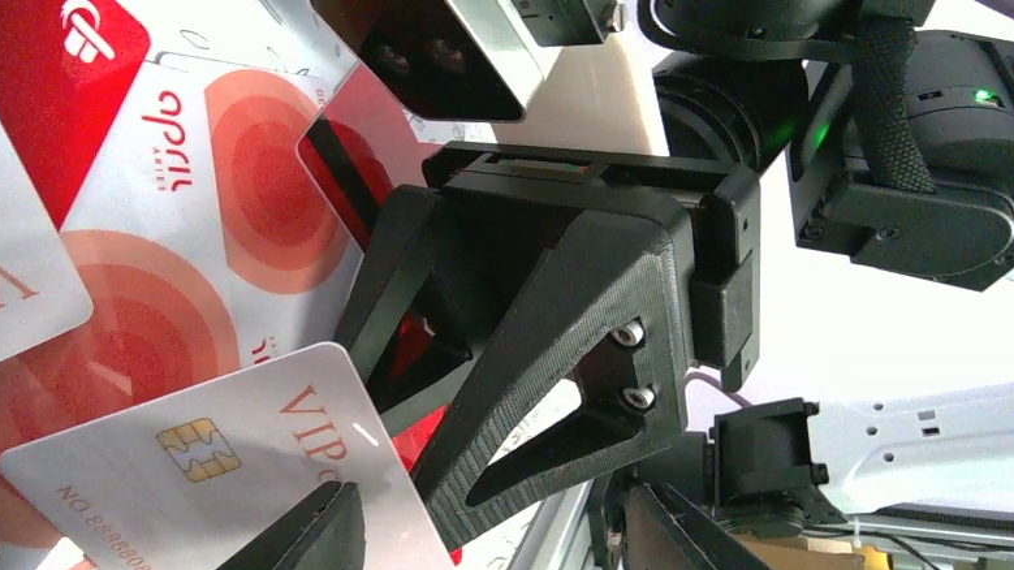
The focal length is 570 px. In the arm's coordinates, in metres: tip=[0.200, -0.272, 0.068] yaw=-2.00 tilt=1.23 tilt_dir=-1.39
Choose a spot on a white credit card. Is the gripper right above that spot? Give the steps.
White credit card: at (162, 482)
Going straight down, the gripper lands at: (417, 506)
Error right in the image: about -0.028 m
Error up in the image: about 0.007 m
Image right, in the arm's axes = (cos(yaw), sin(yaw)) = (cos(-2.00), sin(-2.00)) = (-0.416, -0.909)
Image up, in the arm's axes = (-sin(yaw), cos(yaw)) = (0.909, -0.416)
Move = error right * image right + error up * image up = -0.028 * (-0.416, -0.909) + 0.007 * (0.909, -0.416) = (0.018, 0.023) m
Target = tip + move = (0.200, -0.272) + (0.018, 0.023) = (0.218, -0.249) m
Distance to move = sqrt(0.018^2 + 0.023^2) = 0.029 m
Lined up (within 0.02 m)? 0.029 >= 0.02, so no
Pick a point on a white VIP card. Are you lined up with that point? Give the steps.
White VIP card: at (12, 299)
Going straight down, the gripper lands at: (417, 506)
Error right in the image: about -0.046 m
Error up in the image: about 0.035 m
Image right, in the arm's axes = (cos(yaw), sin(yaw)) = (cos(-2.00), sin(-2.00)) = (-0.416, -0.909)
Image up, in the arm's axes = (-sin(yaw), cos(yaw)) = (0.909, -0.416)
Move = error right * image right + error up * image up = -0.046 * (-0.416, -0.909) + 0.035 * (0.909, -0.416) = (0.051, 0.027) m
Target = tip + move = (0.200, -0.272) + (0.051, 0.027) = (0.251, -0.245) m
Distance to move = sqrt(0.051^2 + 0.027^2) = 0.058 m
Lined up (within 0.02 m)? 0.058 >= 0.02, so no
